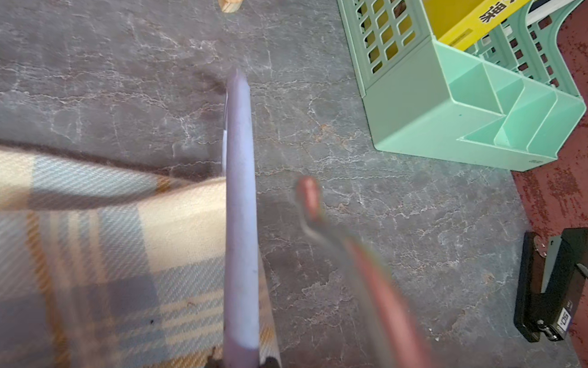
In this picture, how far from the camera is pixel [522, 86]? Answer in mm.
412

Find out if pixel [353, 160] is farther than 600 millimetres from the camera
No.

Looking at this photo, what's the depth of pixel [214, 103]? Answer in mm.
267

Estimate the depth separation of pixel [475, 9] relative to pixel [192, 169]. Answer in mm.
85

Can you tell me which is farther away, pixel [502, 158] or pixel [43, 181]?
pixel [502, 158]

